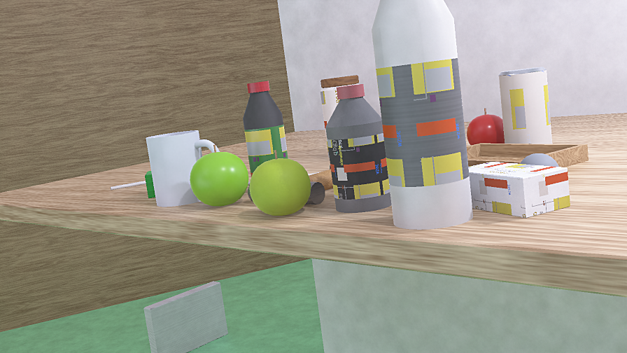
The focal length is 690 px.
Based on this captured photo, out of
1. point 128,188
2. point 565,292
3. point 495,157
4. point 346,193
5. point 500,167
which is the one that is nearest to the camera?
point 500,167

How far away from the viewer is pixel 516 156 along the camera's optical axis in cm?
96.8

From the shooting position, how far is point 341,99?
2.454 feet

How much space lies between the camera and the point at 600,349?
1511 mm

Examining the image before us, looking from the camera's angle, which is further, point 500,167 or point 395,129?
point 500,167

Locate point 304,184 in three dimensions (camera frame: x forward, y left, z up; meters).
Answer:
(0.764, 0.010, -0.009)

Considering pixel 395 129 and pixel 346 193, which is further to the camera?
pixel 346 193

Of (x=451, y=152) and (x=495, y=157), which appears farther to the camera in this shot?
(x=495, y=157)

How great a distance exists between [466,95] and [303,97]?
534mm

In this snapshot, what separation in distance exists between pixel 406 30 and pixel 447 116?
85 mm

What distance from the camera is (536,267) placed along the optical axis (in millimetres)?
526

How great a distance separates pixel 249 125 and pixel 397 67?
360 millimetres

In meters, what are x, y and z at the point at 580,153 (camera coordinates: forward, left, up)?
(0.872, -0.338, 0.029)

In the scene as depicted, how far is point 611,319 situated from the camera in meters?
1.479

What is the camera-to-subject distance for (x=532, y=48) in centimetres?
148.6

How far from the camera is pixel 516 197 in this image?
2.067ft

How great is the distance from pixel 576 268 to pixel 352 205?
0.287 m

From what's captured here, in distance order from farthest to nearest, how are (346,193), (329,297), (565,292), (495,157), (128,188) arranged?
(329,297) > (565,292) > (128,188) > (495,157) > (346,193)

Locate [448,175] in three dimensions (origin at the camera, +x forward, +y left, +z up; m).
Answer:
(0.624, -0.122, 0.001)

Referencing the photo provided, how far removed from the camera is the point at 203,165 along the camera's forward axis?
2.861 ft

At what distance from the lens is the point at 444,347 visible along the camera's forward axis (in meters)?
1.804

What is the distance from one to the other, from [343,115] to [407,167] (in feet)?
0.445

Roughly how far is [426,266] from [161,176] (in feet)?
1.551
